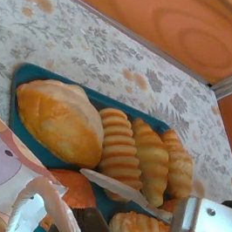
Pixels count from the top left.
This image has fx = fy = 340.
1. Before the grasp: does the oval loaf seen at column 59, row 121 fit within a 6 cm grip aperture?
No.
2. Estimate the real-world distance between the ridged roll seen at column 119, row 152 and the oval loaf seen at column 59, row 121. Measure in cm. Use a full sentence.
The vector from the ridged roll seen at column 119, row 152 to the oval loaf seen at column 59, row 121 has a length of 12.3 cm.
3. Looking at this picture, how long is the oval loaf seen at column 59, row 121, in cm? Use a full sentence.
The object referred to as the oval loaf seen at column 59, row 121 is roughly 14.5 cm long.
